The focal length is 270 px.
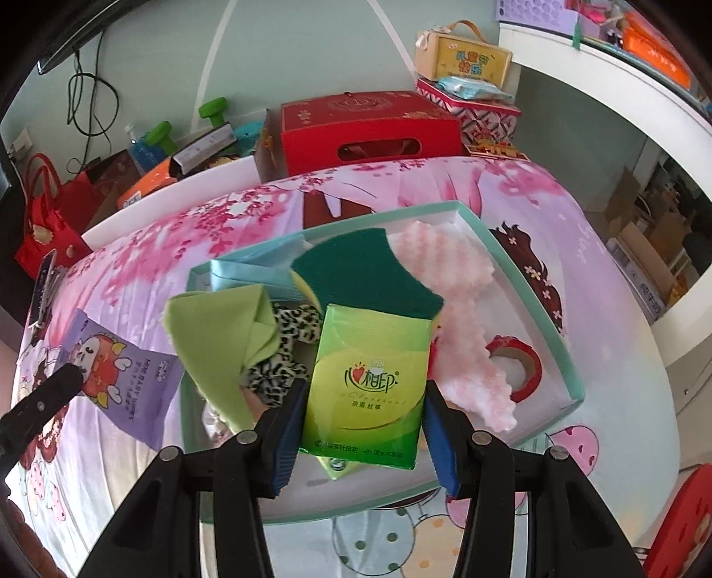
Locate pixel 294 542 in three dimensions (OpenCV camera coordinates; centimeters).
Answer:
(-4.6, 15.8, 13.6)

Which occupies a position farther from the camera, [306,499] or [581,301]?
[581,301]

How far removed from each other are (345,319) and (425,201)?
24.6 cm

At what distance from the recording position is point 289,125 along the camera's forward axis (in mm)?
379

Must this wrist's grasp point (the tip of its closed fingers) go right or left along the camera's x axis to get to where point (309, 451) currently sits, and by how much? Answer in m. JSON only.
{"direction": "left", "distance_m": 0.021}

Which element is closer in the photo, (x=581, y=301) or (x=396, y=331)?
(x=396, y=331)

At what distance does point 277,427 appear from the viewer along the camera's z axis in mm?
83

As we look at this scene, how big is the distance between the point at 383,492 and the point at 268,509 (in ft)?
0.270

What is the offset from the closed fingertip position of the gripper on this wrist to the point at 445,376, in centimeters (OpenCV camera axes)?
(5.2, 0.3, 3.4)

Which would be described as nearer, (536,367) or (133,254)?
(536,367)

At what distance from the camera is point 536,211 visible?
0.943 feet

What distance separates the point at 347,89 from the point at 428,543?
0.787 metres

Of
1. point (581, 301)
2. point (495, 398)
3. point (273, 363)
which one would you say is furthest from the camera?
point (581, 301)

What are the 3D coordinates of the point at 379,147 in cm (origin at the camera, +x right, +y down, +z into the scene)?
(3.3, -28.7, 41.0)

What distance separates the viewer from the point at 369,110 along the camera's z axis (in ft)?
1.329

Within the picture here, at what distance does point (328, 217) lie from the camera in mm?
295

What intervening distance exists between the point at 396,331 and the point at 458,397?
83 mm

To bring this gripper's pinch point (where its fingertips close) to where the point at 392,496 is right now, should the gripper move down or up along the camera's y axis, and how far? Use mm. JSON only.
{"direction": "down", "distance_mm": 75}

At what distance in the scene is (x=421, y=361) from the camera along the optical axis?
0.106 metres

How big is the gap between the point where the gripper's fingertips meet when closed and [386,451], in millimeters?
39

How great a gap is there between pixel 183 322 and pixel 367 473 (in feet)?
0.507

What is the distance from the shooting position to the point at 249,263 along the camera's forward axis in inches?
7.72

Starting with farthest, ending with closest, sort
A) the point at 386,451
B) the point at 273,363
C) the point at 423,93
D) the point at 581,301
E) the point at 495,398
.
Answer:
1. the point at 423,93
2. the point at 581,301
3. the point at 273,363
4. the point at 495,398
5. the point at 386,451

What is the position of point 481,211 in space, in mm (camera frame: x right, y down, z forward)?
(145, -123, 288)

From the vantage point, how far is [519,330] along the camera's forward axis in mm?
208

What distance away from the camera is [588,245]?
25.9 centimetres

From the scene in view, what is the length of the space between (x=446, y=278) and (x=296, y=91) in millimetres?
608
